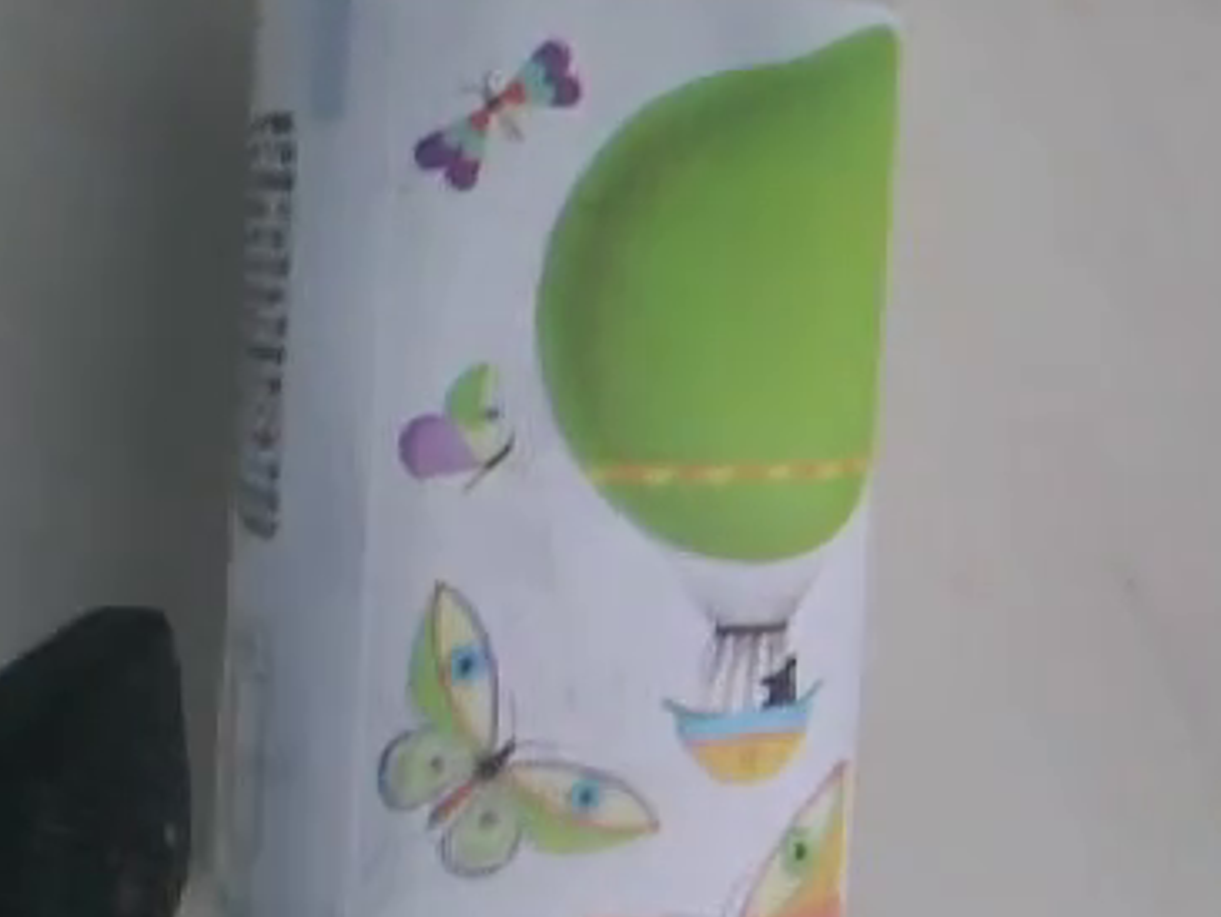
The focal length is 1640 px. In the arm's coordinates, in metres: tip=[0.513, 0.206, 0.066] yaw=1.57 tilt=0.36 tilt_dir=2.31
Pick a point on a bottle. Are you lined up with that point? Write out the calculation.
Bottle: pixel (580, 597)
Where the gripper would land: (627, 601)
Error right in the picture: about -0.005 m
Error up in the picture: about 0.000 m
Picture right, in the arm's axes = (cos(yaw), sin(yaw)) = (cos(1.57), sin(1.57)) = (0.001, 1.000)
Picture up, in the arm's axes = (-sin(yaw), cos(yaw)) = (-1.000, 0.001)
Move = error right * picture right + error up * picture up = -0.005 * (0.001, 1.000) + 0.000 * (-1.000, 0.001) = (0.000, -0.005) m
New position = tip + move = (0.513, 0.206) + (0.000, -0.005) = (0.513, 0.201) m
Distance to move = sqrt(0.000^2 + (-0.005)^2) = 0.005 m
Lined up (within 0.02 m)? 0.005 < 0.02, so yes
